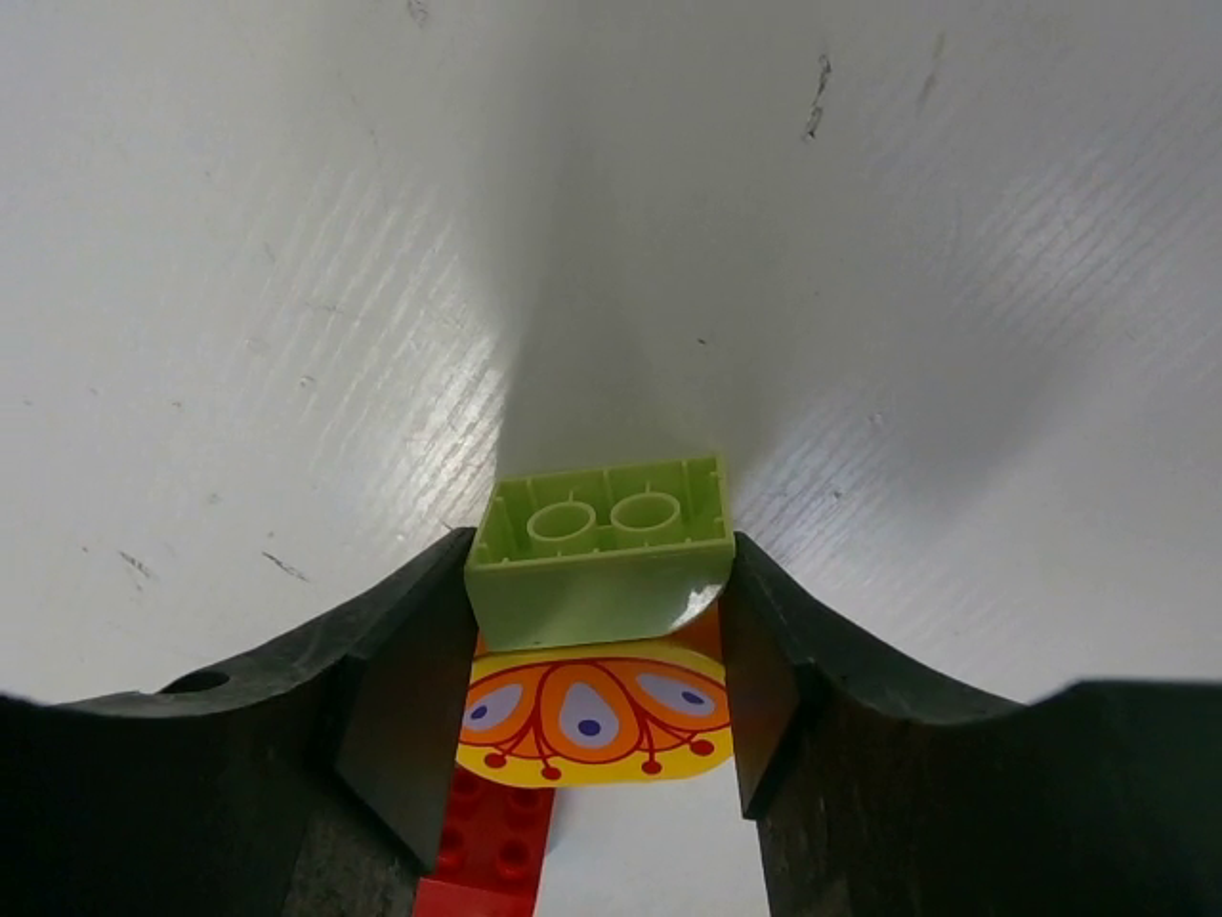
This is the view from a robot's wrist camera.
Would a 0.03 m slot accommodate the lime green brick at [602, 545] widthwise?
No.

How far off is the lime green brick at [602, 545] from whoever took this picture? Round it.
0.13 m.

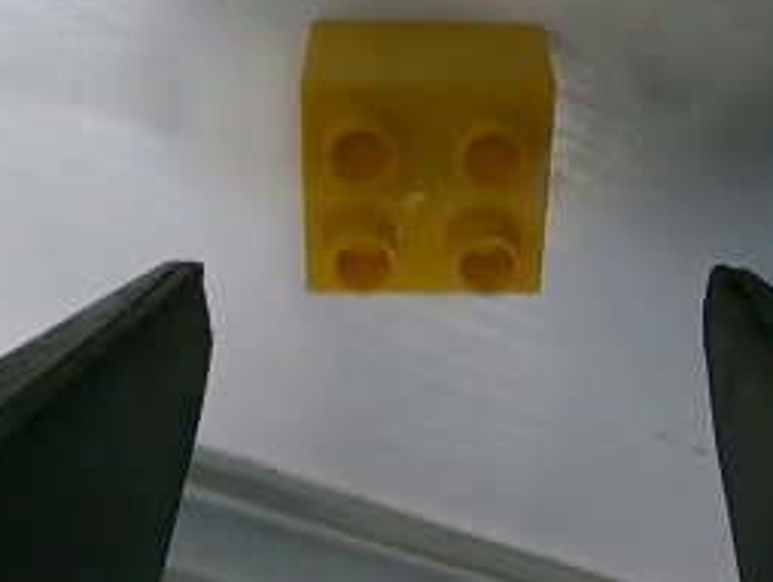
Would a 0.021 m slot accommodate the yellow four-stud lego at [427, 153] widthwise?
No.

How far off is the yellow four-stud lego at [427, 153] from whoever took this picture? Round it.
0.15 m.

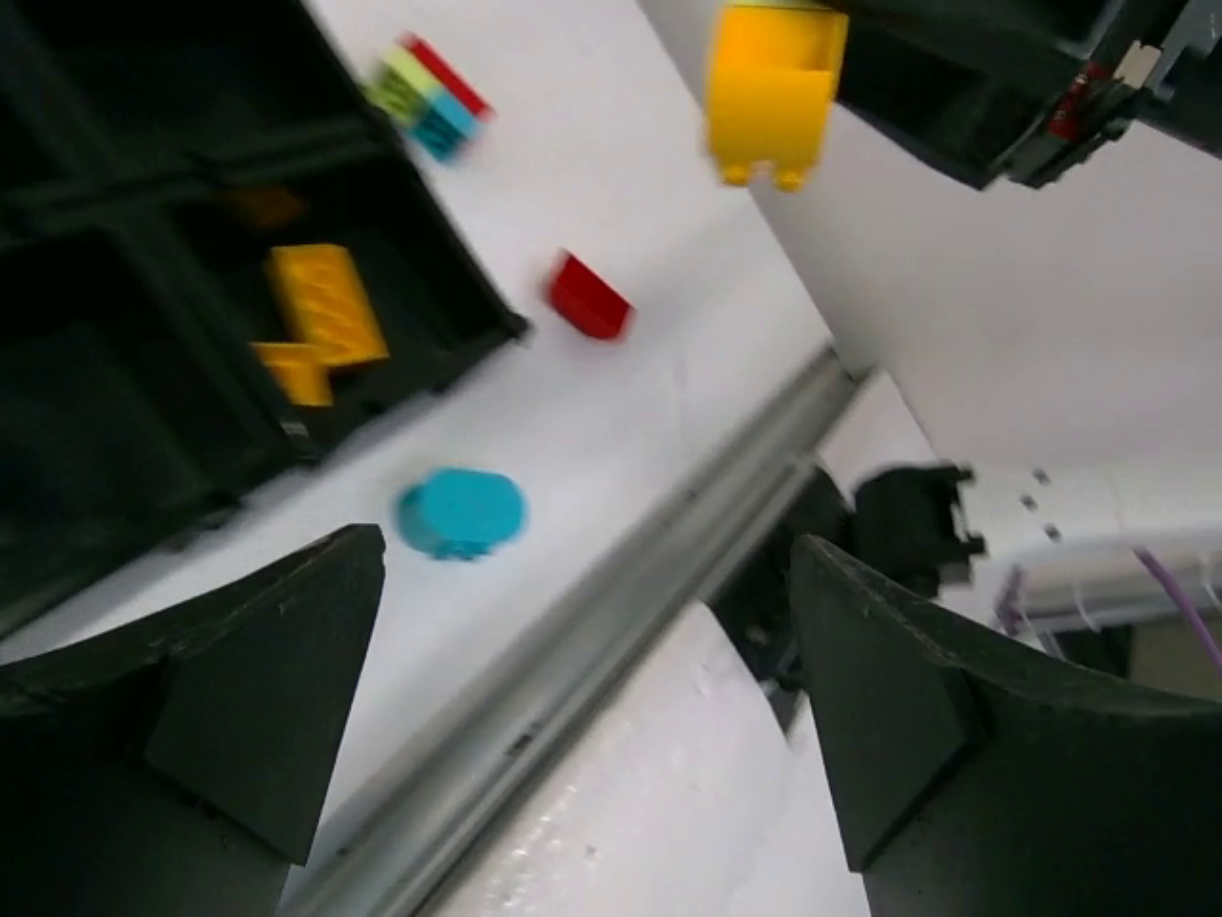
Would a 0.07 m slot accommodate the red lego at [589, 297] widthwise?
Yes.

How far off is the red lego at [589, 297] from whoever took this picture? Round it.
0.50 m.

